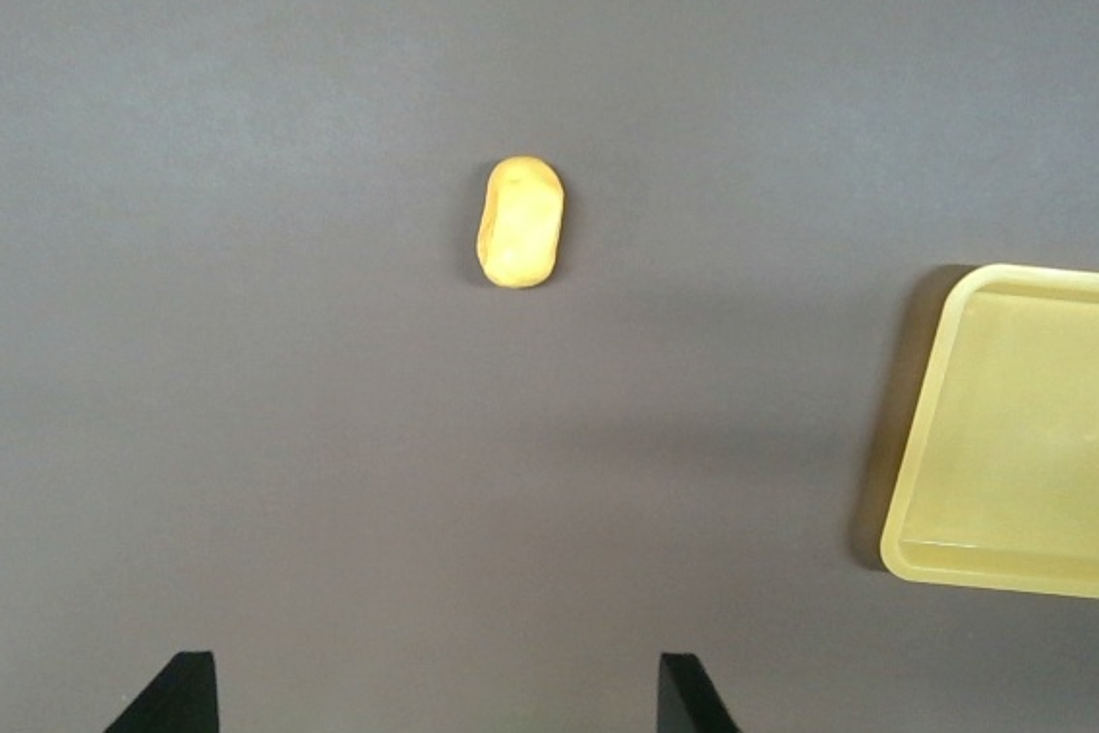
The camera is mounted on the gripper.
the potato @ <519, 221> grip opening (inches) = 2
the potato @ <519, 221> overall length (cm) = 9
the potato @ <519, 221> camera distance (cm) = 53
